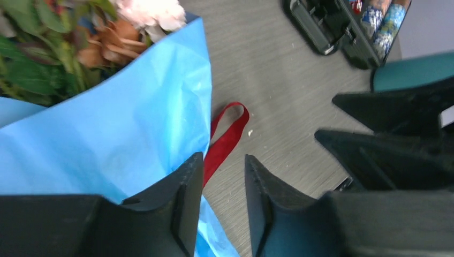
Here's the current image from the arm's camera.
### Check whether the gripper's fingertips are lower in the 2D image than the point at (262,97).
yes

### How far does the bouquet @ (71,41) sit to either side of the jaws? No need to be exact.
5 inches left

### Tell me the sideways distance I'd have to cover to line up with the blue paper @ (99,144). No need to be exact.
4 inches left

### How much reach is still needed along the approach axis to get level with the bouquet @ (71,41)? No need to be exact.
about 4 inches

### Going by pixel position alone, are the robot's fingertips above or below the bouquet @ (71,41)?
below

